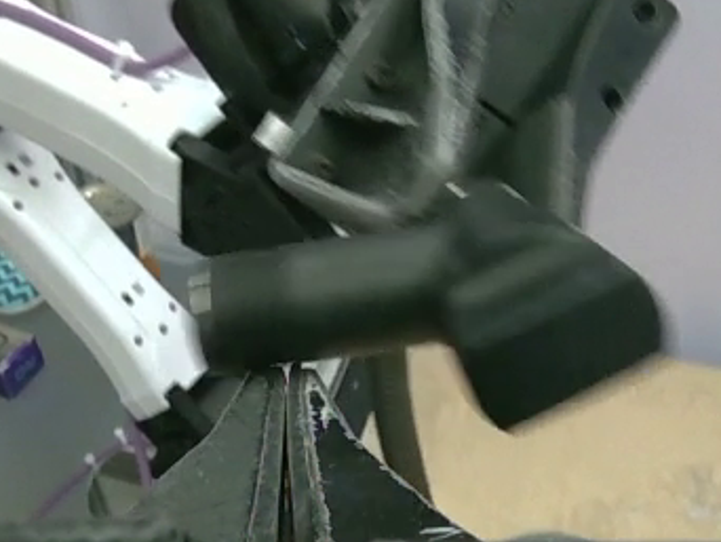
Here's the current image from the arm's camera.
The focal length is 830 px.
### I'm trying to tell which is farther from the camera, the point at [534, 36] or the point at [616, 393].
The point at [616, 393] is the more distant one.

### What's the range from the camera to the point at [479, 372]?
Estimated at 4.0 in.

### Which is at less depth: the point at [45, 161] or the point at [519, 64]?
The point at [519, 64] is nearer the lens.

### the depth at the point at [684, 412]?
About 27.3 in.

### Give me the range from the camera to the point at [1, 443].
Close to 26.2 in.

